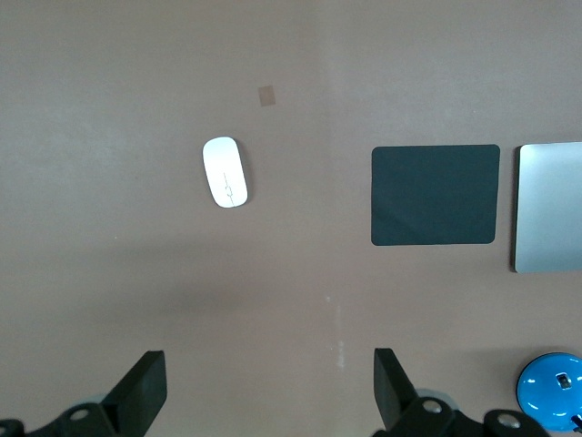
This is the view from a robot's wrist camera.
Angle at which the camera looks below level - 81 deg
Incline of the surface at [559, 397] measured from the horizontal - 13 deg
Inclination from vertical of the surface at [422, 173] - 90 deg
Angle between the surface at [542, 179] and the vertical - 90 deg
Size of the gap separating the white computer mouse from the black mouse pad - 202 mm
